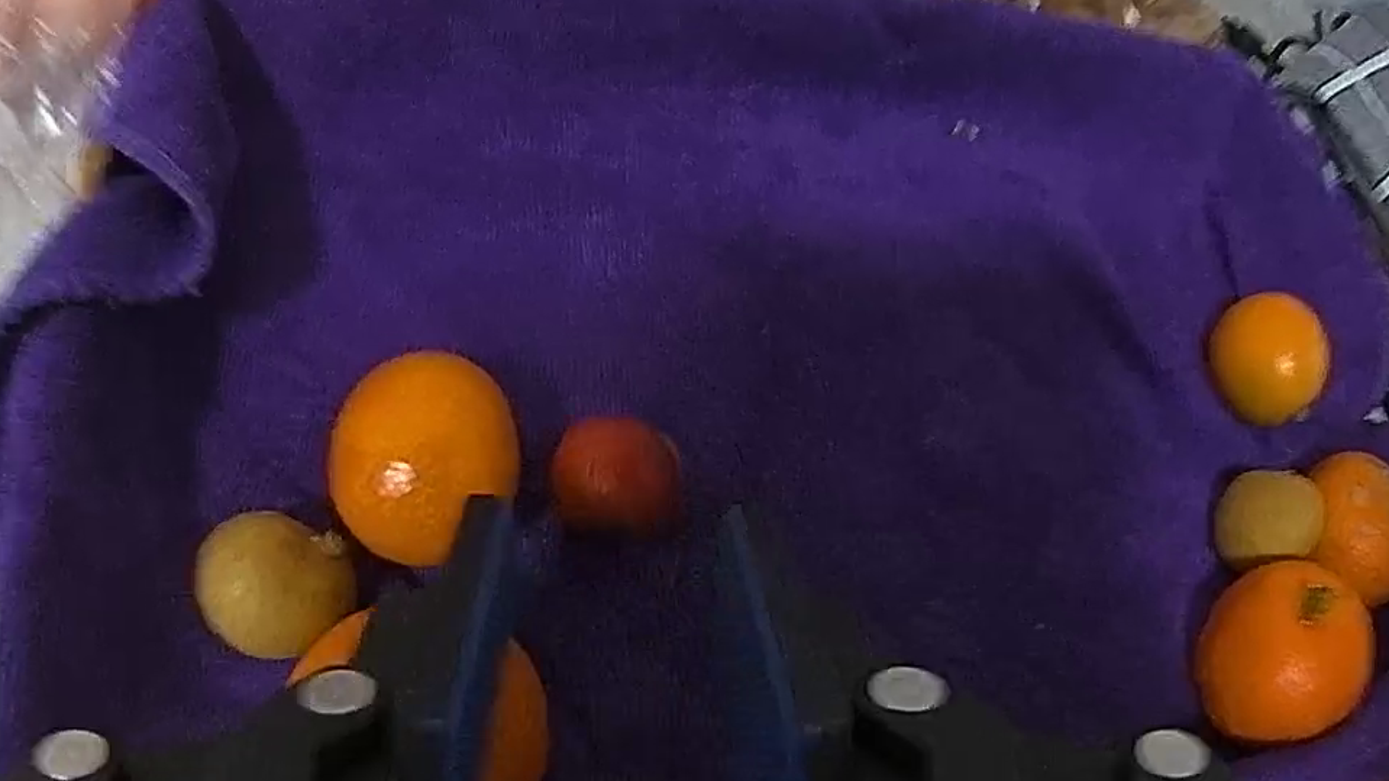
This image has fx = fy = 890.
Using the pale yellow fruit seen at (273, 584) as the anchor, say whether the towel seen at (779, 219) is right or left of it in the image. right
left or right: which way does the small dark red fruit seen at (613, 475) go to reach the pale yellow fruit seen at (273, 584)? left
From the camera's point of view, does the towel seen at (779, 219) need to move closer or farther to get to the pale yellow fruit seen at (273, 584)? closer
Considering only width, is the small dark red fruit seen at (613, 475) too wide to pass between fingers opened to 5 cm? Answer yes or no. no
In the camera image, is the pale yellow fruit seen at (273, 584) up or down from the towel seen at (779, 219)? down
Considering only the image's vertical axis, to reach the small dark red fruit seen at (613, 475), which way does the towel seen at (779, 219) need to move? down
